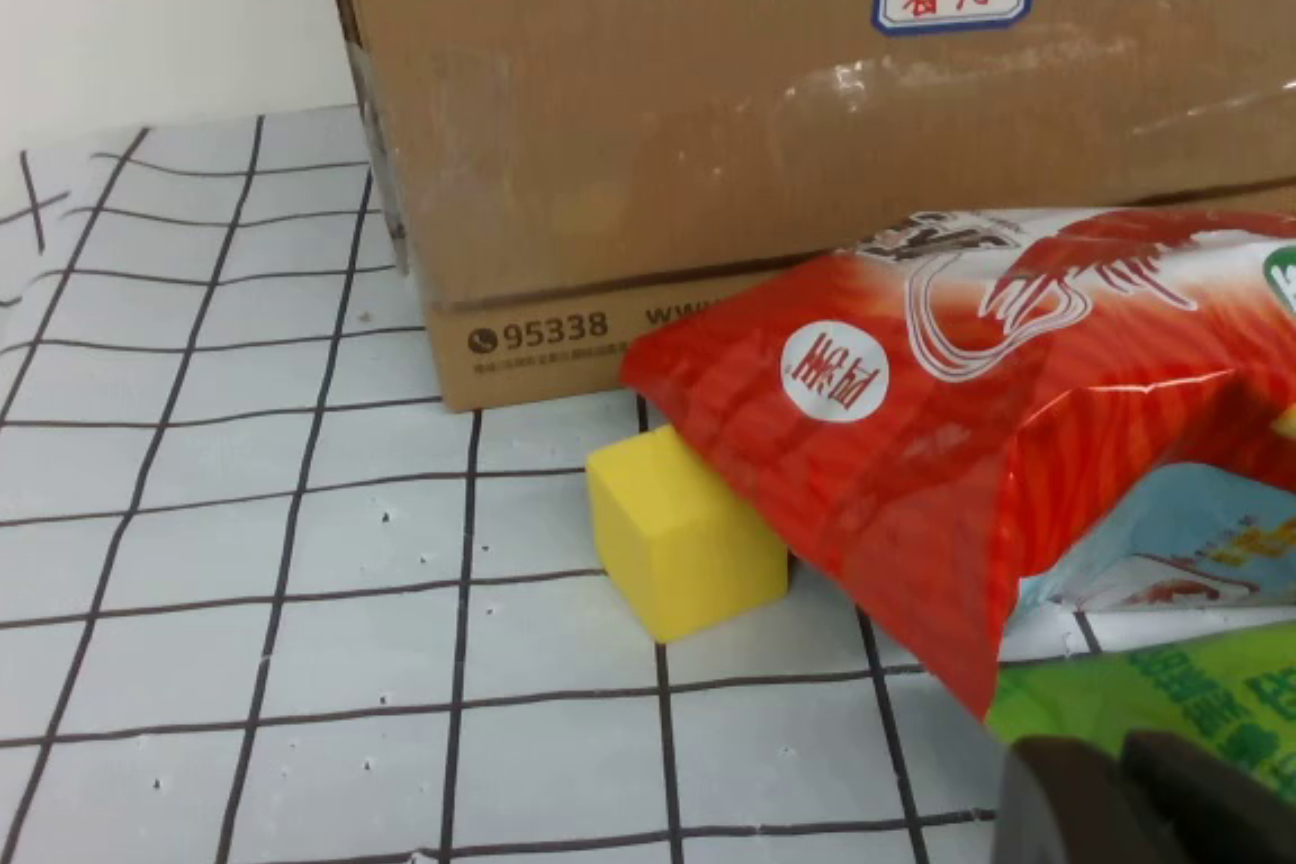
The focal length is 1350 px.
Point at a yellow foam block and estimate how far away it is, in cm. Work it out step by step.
Pixel: (682, 532)
Edge pixels: (617, 444), (734, 615)
Apparent size = √((734 − 617)² + (615 − 444)²) = 207 px
True size ≈ 4.9 cm
Depth = focal length × true size ÷ apparent size = 1350 × 4.9 ÷ 207 = 32.0 cm
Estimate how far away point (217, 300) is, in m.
0.462
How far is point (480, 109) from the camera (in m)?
0.332
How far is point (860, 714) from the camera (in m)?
0.300
